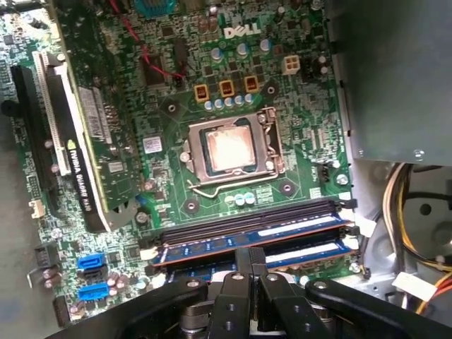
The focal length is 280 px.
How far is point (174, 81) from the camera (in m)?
0.205
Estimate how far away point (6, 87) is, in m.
0.201
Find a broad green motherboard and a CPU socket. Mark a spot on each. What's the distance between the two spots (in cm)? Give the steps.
Broad green motherboard: at (206, 104), depth ≈ 20.1 cm
CPU socket: at (234, 148), depth ≈ 20.7 cm
Gap across the image ≈ 3.8 cm
Depth gap = 20.7 − 20.1 = 0.6 cm
Distance = √(gap across the image² + depth gap²) = √(3.8² + 0.6²) = 3.8 cm
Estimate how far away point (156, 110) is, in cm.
20.7
